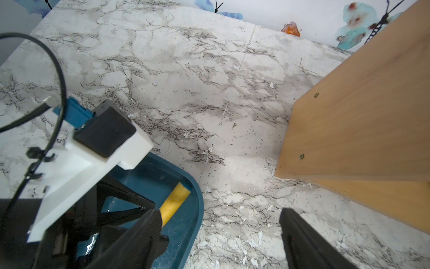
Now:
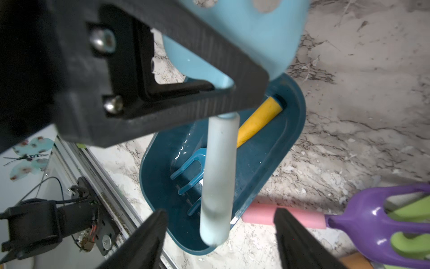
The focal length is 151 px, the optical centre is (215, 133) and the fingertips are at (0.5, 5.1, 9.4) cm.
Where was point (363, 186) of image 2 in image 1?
[254, 242]
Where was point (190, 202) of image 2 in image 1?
out of view
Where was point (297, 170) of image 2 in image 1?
[210, 243]
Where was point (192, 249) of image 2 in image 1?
out of view
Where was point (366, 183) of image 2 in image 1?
[256, 240]
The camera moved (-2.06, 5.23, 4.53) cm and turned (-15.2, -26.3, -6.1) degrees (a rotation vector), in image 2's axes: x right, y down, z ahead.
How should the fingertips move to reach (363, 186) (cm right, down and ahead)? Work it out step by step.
In image 1: (254, 242)
Lens distortion: small
Corrected for the turn = (254, 242) rotated by (15.2, 26.3, 6.1) degrees = (318, 213)
Parallax in x = 318 - 363 = -45 px
Pixels from centre = 318 - 215 = 103 px
Depth = (focal length × move right - pixels from centre × move ahead) / parallax = (151 × (-2.06) - 103 × 4.53) / (-45) = (-311.06 - 466.59) / (-45) = -777.65 / (-45) = 17.3 cm
Right of the camera ≈ 17.0 cm
Down from the camera ≈ 5.7 cm
Offset = (right, down, depth) - fingertips = (17.0, 5.7, 17.3) - (0.5, 5.1, 9.4) = (16.5, 0.6, 7.9) cm
Would the fingertips close on that exact spot? no
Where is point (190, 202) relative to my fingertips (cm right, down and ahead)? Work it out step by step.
In image 1: out of view, so can't triangulate
Estimated depth ≈ 26.4 cm
Right of the camera ≈ -4.4 cm
Down from the camera ≈ 11.2 cm
Offset = (right, down, depth) - fingertips = (-4.4, 11.2, 26.4) - (0.5, 5.1, 9.4) = (-4.9, 6.1, 17.0) cm
Would the fingertips close on that exact spot? no
